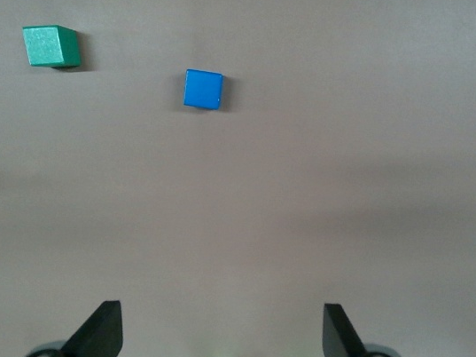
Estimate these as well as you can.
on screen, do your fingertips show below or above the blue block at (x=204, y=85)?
Below.
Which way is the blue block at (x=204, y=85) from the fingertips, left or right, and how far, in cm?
4.8 cm to the left.
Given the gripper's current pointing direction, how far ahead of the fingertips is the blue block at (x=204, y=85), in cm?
Roughly 33.3 cm.
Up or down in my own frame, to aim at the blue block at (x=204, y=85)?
Up.
